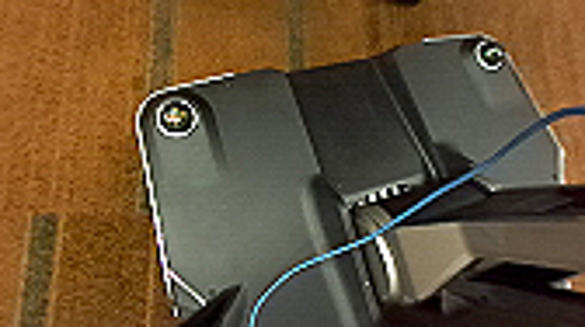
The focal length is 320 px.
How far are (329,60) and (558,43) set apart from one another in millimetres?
787

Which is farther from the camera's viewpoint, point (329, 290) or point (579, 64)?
point (579, 64)

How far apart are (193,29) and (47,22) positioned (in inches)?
12.03

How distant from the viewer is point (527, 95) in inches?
21.66

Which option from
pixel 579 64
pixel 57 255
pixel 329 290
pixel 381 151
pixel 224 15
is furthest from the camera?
pixel 579 64

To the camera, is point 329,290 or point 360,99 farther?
point 360,99

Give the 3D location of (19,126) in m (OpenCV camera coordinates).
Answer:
(-0.556, -0.075, 0.642)

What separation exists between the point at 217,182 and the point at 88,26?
0.565 m

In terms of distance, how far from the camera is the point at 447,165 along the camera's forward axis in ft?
1.574

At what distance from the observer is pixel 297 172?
17.00 inches

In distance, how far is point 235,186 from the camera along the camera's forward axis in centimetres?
41.8

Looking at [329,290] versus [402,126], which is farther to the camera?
[402,126]

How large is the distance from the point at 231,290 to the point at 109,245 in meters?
0.630

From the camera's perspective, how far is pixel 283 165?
1.422ft

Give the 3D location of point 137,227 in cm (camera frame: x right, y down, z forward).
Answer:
(-31.8, 13.2, 65.0)

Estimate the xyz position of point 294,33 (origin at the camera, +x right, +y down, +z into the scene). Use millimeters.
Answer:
(5, -335, 809)

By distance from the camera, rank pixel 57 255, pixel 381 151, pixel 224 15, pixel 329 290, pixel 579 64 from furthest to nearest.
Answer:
pixel 579 64 → pixel 224 15 → pixel 57 255 → pixel 381 151 → pixel 329 290

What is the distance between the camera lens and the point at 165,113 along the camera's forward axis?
420mm

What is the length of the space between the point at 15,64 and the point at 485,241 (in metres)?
0.880

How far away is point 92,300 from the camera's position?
0.611 metres

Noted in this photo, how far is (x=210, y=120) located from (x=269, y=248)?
19.2 cm

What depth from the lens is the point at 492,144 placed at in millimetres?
507

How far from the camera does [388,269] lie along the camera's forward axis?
0.356 meters
